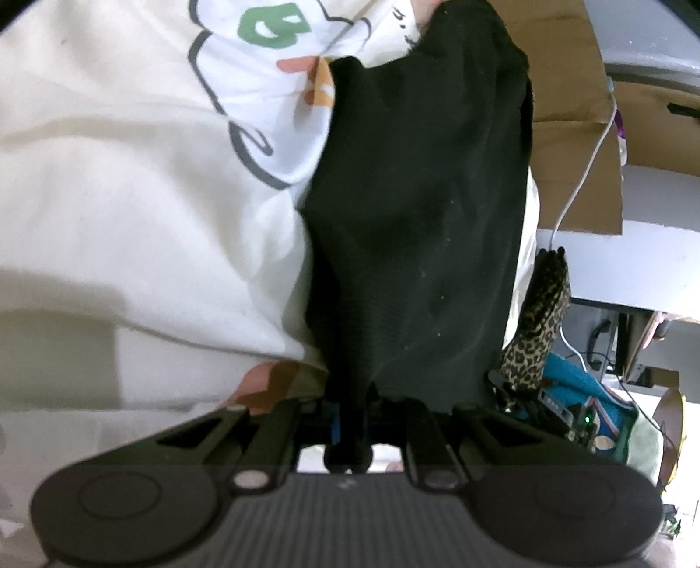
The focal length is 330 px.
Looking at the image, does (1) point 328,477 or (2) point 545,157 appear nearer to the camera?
(1) point 328,477

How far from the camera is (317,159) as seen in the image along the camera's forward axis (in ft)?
0.444

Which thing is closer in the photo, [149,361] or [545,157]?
[149,361]

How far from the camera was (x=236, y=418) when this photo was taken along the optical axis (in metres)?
0.082

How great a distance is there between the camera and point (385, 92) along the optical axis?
15.7cm

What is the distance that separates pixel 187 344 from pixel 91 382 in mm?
44

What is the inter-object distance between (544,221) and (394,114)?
555mm

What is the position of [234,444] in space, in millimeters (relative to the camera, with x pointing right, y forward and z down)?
(-29, 73, 37)

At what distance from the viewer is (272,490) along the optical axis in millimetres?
53

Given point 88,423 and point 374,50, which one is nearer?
point 88,423

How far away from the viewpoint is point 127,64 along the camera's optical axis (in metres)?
0.075

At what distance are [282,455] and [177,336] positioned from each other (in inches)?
2.81

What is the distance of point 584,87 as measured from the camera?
36.7 cm

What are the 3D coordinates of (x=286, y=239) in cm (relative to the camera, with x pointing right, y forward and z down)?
(-2.6, 13.4, -2.6)

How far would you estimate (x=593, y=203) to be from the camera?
472 mm

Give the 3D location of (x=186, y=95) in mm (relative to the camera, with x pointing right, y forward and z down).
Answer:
(-63, 95, -80)

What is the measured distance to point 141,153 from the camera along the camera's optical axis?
3.53 inches

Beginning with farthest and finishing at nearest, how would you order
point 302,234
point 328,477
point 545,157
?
point 545,157 → point 302,234 → point 328,477

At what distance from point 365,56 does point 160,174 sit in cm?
14.6

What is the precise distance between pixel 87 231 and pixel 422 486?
0.121 m

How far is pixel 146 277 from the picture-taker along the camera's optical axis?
0.097 m

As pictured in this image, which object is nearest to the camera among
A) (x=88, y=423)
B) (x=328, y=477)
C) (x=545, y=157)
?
(x=328, y=477)

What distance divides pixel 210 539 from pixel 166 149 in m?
0.119
